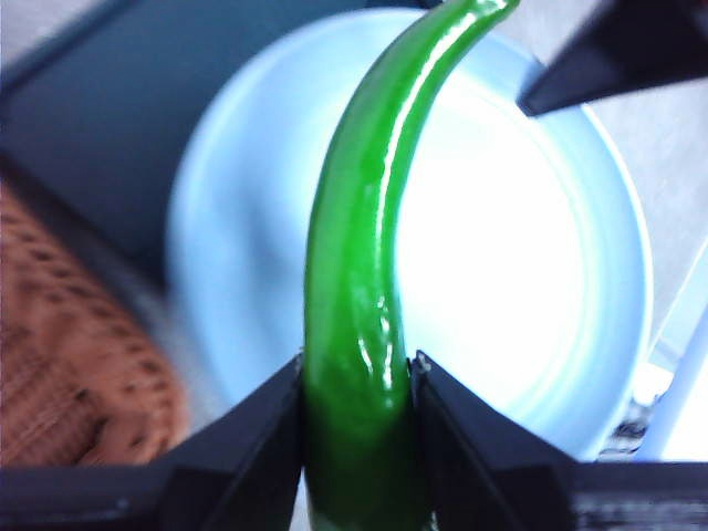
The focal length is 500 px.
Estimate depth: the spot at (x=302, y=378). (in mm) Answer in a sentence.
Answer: The depth is 115mm.
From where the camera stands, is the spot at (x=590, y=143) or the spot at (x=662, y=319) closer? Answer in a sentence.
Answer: Pretty sure it's the spot at (x=590, y=143).
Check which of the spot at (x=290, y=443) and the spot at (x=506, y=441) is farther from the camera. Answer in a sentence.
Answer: The more distant is the spot at (x=290, y=443).
